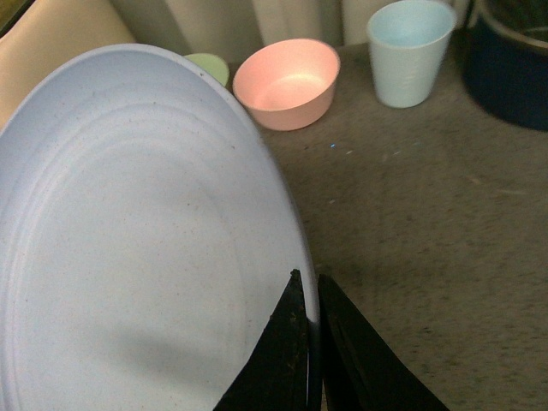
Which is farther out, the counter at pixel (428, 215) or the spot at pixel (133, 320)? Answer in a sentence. Comparing the counter at pixel (428, 215) with the spot at pixel (133, 320), the object at greater depth is the counter at pixel (428, 215).
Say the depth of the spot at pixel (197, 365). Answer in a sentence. The spot at pixel (197, 365) has a depth from the camera of 12.2 centimeters.
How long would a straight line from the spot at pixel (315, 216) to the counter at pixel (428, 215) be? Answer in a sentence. The spot at pixel (315, 216) and the counter at pixel (428, 215) are 9.8 centimeters apart.
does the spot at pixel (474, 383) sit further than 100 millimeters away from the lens Yes.
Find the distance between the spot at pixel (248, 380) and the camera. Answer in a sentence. The camera is separated from the spot at pixel (248, 380) by 6.2 centimeters.
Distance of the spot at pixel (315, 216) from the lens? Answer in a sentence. The spot at pixel (315, 216) has a depth from the camera of 31.9 centimeters.
